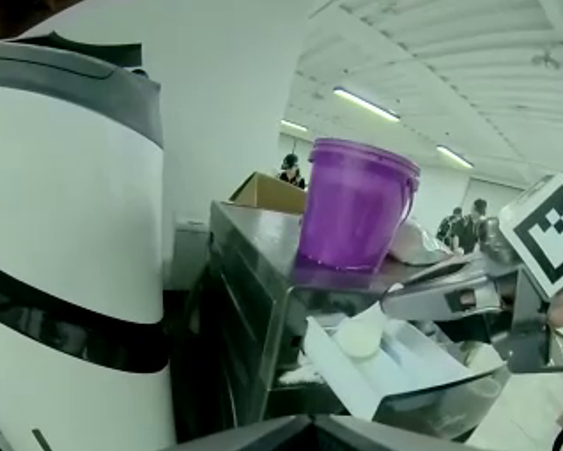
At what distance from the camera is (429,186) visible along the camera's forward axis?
19.342 feet

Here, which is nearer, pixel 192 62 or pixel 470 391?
pixel 470 391

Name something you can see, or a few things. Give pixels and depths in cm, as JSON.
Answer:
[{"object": "drawer", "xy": [425, 370], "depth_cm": 24.6}]

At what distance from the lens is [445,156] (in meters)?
5.085

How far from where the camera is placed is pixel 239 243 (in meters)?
0.433

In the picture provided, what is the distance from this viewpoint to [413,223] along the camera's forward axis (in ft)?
1.667

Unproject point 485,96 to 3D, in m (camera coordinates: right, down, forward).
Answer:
(2.343, -1.661, 2.629)

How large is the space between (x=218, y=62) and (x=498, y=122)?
3.730 meters

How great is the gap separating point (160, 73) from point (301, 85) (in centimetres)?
336.3

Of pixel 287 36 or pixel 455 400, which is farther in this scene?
pixel 287 36

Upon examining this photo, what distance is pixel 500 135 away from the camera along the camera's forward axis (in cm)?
332.9

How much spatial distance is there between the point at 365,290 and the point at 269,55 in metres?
1.700

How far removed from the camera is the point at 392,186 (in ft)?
1.101

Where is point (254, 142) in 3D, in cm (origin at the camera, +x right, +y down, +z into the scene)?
(-17.1, -51.8, 168.0)

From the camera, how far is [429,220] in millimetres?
5800

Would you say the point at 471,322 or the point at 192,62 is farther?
the point at 192,62

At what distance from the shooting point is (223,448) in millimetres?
67

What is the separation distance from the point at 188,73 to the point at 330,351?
157.4 centimetres
